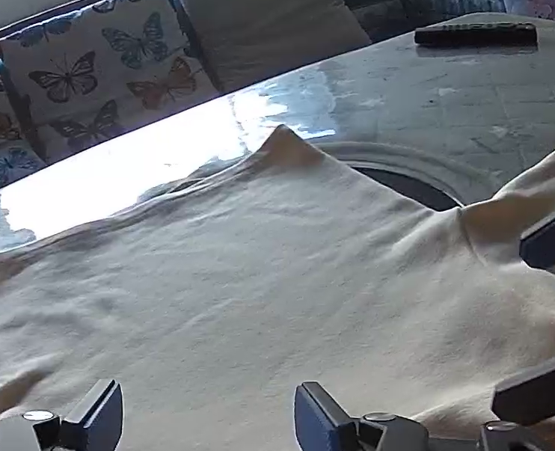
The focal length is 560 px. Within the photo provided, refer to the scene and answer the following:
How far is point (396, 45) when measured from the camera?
2.304 feet

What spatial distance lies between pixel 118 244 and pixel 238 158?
5.48 inches

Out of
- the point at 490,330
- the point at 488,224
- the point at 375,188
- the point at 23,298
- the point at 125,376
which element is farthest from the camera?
the point at 375,188

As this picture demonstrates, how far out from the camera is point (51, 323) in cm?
30.5

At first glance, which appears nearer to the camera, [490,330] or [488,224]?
[490,330]

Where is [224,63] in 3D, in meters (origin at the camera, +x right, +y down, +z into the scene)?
(-0.177, -0.568, 1.882)

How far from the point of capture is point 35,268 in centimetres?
36.2

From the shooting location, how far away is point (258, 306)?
0.951 ft

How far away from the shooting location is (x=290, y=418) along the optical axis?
21.5 centimetres

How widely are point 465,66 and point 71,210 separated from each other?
441mm

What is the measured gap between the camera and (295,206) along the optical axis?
0.38 m

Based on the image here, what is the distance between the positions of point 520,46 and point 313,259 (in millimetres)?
479

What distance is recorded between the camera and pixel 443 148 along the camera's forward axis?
0.41 m

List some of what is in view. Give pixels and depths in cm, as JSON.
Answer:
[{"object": "glossy table", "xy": [430, 85], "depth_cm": 54.3}, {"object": "black remote", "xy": [475, 35], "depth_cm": 65.7}, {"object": "butterfly-print sofa", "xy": [56, 100], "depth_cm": 164.9}]

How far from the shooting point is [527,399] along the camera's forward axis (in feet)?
0.50

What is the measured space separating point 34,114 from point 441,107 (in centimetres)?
150.0

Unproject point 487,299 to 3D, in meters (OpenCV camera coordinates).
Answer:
(0.098, 0.033, 0.243)

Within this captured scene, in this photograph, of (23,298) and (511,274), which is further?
(23,298)
